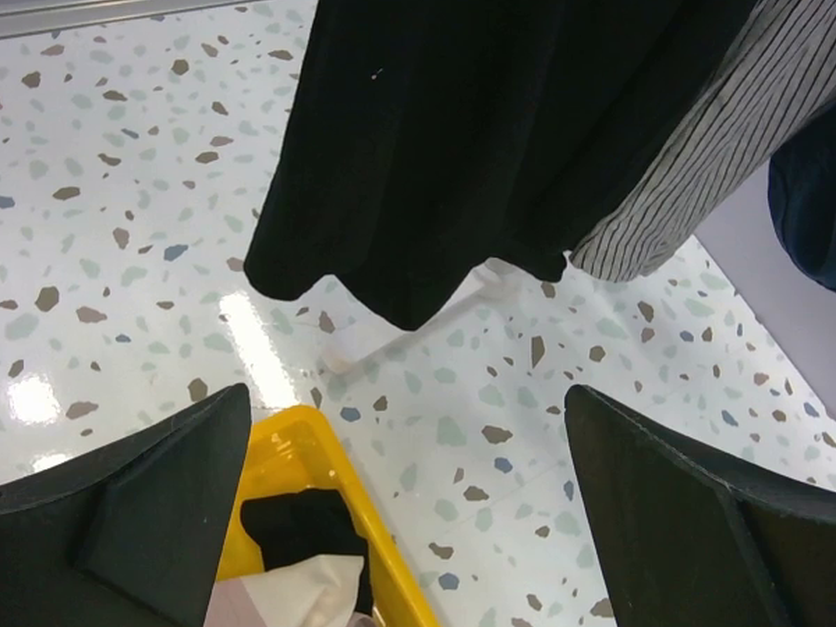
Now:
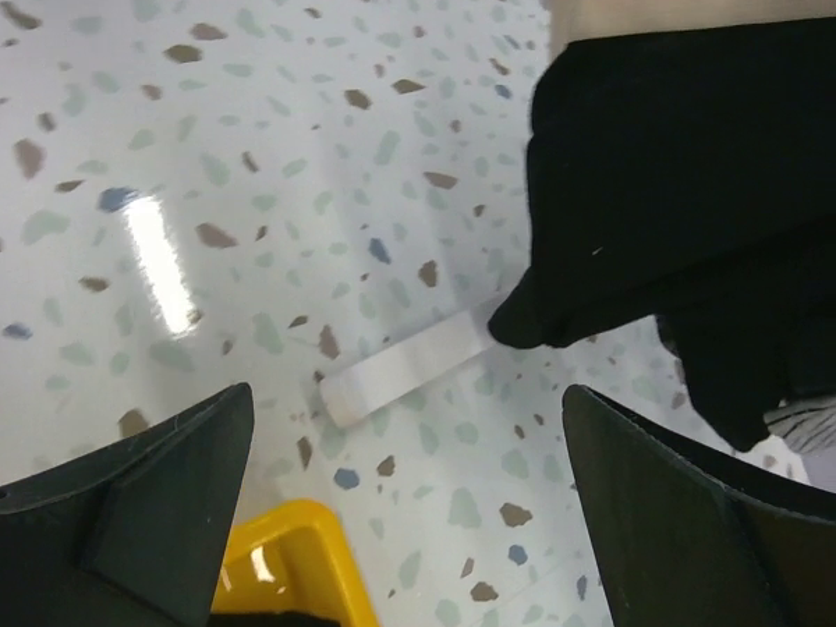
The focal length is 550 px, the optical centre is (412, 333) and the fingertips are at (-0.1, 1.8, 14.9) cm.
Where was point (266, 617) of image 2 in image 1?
[288, 495]
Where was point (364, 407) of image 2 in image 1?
[354, 360]
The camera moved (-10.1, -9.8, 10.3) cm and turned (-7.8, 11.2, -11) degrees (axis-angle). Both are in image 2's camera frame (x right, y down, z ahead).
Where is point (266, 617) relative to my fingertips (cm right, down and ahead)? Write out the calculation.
In image 1: (288, 495)
Lens distortion: small
With the camera's turn undone = (288, 495) rotated by (7.8, -11.2, 11) degrees = (151, 387)
Disparity in y = 387 - 617 = -230 px
Pixels from centre = 387 - 333 = 54 px
Depth = (focal length · move down - pixels from centre · move ahead) / disparity = (550 · (-9.8) - 54 · 10.3) / (-230) = (-5390 - 556.2) / (-230) = -5946.2 / (-230) = 25.9 cm
Right of the camera ≈ -6.9 cm
Down from the camera ≈ 13.6 cm
Offset = (right, down, depth) - fingertips = (-6.9, 13.6, 25.9) - (-0.1, 1.8, 14.9) = (-6.8, 11.8, 11.0) cm
Would the fingertips close on that exact spot? no
